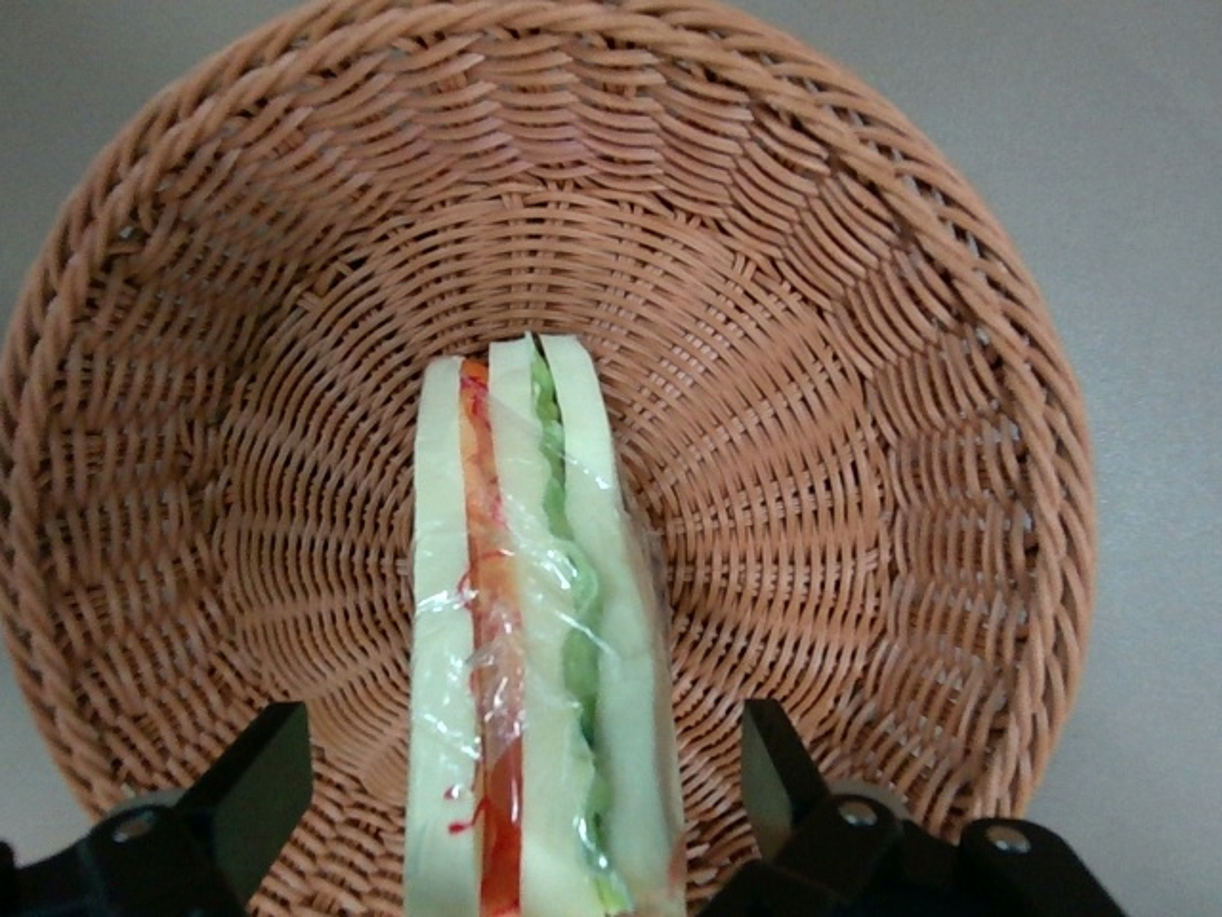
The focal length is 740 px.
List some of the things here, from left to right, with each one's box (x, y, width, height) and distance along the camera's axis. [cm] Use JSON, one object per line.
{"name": "brown wicker basket", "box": [0, 0, 1094, 915], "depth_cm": 21.5}
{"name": "wrapped sandwich", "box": [405, 336, 279, 581], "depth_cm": 13.3}

